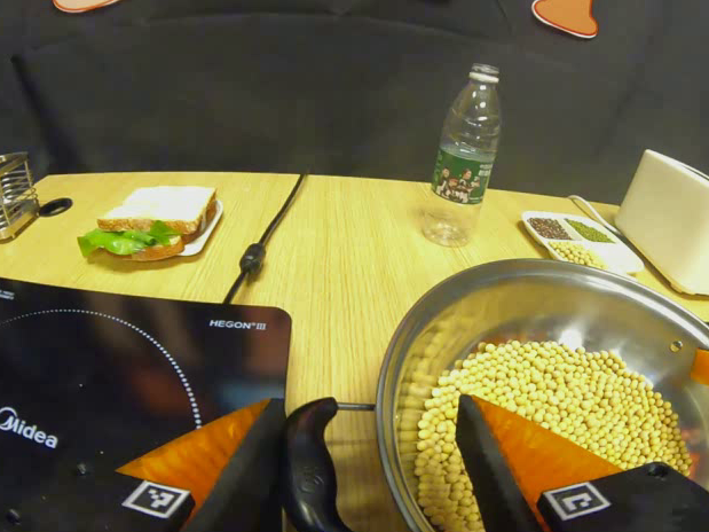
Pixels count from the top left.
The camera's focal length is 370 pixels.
Camera-to-pixel (207,171) range? A rough figure will do.

58 centimeters

Depth reading at pixel (659,351)? A rough figure will do.

21 centimeters

Quick one: pixel (194,55) nearer the lens than pixel (93,220)?

No

What's the camera-distance offset of pixel (548,242) beyond pixel (383,296)? A rough figure will do.

8 centimeters

In this picture, how far from the camera is pixel (149,437)? A rough figure will do.

14 centimeters

